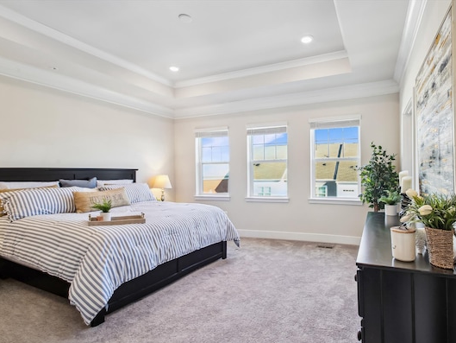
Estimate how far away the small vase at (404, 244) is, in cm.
143.7
